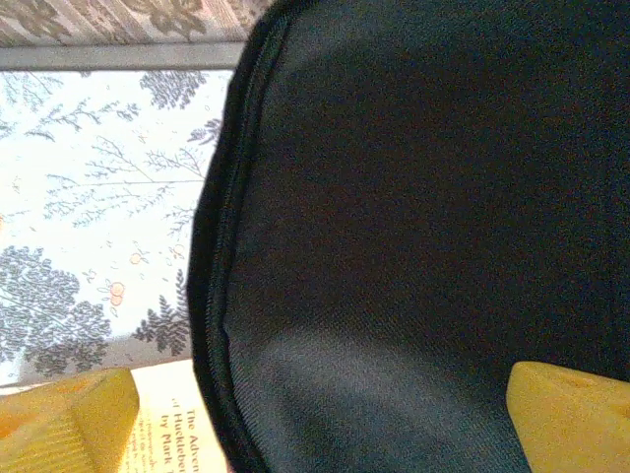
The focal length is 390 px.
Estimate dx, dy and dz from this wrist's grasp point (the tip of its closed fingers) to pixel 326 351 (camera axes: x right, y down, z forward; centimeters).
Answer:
(0.2, 0.2, 3.2)

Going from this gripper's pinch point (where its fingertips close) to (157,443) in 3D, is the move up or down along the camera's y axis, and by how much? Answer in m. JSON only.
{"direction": "down", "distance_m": 0.080}

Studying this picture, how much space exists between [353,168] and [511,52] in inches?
2.68

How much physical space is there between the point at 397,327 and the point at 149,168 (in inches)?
9.21

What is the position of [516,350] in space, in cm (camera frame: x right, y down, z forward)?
(5.9, 3.4, 11.3)

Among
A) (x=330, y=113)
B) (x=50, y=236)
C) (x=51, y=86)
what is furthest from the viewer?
(x=51, y=86)

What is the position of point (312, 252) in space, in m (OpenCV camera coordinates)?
(-0.002, 0.006, 0.136)

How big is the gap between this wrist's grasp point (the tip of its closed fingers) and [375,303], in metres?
0.04

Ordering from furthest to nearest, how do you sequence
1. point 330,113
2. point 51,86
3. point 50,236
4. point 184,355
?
point 51,86 > point 50,236 > point 184,355 > point 330,113

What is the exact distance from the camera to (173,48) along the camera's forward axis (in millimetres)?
316

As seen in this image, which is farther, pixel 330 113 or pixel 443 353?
pixel 330 113

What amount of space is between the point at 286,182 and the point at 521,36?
0.10m

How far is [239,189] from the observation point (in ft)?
0.50

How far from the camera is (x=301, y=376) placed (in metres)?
0.13

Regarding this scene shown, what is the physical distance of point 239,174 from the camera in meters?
0.15

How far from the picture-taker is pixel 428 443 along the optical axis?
4.50 inches

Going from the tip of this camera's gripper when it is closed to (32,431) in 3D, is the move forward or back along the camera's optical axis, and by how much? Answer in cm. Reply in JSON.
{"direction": "back", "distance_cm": 3.0}

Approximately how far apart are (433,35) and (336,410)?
137mm

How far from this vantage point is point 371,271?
0.13m

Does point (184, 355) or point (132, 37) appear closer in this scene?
point (184, 355)

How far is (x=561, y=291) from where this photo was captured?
0.11m

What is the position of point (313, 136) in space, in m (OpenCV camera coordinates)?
(-0.002, -0.039, 0.150)

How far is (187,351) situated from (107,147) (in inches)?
6.80

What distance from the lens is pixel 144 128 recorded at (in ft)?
0.96

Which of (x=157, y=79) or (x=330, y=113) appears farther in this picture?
(x=157, y=79)

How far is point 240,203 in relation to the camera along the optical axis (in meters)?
0.15

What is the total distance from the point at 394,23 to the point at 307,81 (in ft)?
0.13
